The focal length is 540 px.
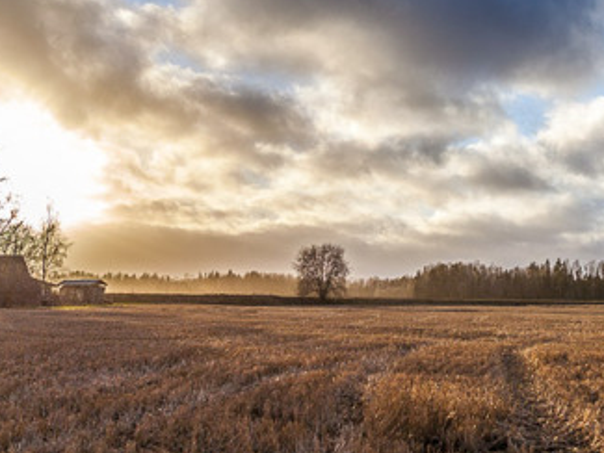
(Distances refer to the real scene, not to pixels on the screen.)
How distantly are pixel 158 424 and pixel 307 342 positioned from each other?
44.8ft

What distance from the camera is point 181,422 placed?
10.3 m

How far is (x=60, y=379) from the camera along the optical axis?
15220 mm

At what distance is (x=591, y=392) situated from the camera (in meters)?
12.6

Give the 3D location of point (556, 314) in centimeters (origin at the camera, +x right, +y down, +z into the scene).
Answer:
(2521, 877, 5047)

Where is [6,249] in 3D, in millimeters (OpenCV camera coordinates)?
(-37982, 2802, 79447)

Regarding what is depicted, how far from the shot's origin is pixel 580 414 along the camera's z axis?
10.4 m

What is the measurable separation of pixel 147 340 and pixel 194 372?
355 inches

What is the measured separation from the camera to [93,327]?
3179 centimetres

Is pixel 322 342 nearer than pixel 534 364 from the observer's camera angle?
No

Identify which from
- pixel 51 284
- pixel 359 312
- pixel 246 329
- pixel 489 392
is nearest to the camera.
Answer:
pixel 489 392

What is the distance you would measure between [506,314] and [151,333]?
36149 millimetres

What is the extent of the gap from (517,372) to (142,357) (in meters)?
12.0

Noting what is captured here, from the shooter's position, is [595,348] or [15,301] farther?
[15,301]

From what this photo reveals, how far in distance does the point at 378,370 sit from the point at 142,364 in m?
7.07

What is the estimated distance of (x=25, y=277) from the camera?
222ft

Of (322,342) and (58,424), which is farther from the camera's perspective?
(322,342)

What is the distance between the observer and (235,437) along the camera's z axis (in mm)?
9302

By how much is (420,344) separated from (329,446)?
1512 cm

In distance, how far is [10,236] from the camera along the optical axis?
7909 cm

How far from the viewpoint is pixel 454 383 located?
44.7 ft

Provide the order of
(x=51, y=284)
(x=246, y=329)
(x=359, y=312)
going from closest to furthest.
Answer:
(x=246, y=329)
(x=359, y=312)
(x=51, y=284)

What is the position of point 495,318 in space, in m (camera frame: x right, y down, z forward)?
(16.54, 7.79, 44.11)
